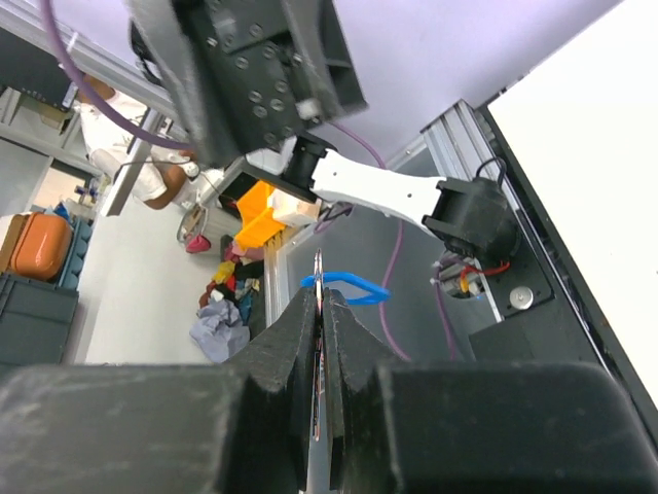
Let me know the depth of the spot at 189,306. Give it in m.
=> Its depth is about 2.52 m.
Looking at this photo, is the spot at 181,306 or the spot at 361,167 farther from where the picture was taken?
=> That would be the spot at 181,306.
I need the actual distance from the spot at 638,419 to the spot at 361,167, not the on-screen one. Give it in m.
=> My estimate is 0.53 m.
Depth to the spot at 552,279, please. Give it in m.
=> Its depth is about 0.50 m.
What's the depth of the spot at 56,203 in this frame in m?
=> 2.59 m or so.
What's the camera depth reading for the spot at 198,235 in m?
=> I'd say 2.62 m.
Check: the spot at 638,419 nearer than 0.076 m to camera?
=> yep
If you stretched a string from the spot at 56,203 straight to the spot at 189,306, how long would it be in m?
=> roughly 1.11 m
